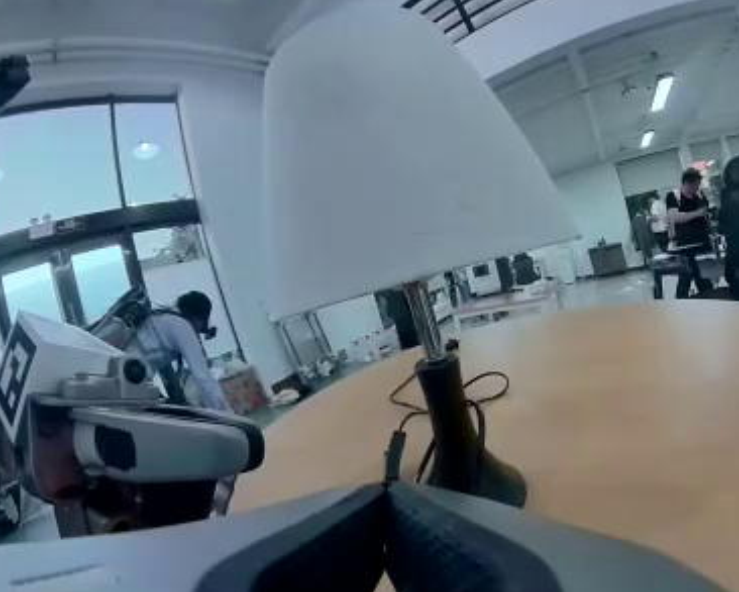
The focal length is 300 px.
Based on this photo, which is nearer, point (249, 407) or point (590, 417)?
point (590, 417)

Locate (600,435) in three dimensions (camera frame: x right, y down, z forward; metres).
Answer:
(0.235, 0.137, 0.238)

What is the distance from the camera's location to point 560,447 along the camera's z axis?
248mm

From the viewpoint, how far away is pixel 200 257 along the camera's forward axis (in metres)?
3.668

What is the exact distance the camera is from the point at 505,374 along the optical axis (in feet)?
1.553

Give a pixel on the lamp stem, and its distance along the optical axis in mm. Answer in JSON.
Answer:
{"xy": [449, 417], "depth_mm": 222}

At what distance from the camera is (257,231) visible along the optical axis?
397.8 cm

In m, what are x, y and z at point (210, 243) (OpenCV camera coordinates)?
(-1.976, -0.684, 3.616)

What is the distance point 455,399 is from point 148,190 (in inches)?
173.84

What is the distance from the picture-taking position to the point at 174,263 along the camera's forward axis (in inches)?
135.75

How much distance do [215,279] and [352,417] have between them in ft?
12.442

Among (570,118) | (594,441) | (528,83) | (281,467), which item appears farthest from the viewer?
(570,118)

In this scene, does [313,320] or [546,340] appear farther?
[313,320]

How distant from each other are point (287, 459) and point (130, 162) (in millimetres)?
4439

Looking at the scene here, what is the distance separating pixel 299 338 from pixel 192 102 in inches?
140.01

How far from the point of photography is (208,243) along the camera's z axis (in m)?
3.659

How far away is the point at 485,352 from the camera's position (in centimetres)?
62.0

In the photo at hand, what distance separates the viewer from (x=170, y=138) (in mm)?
3542
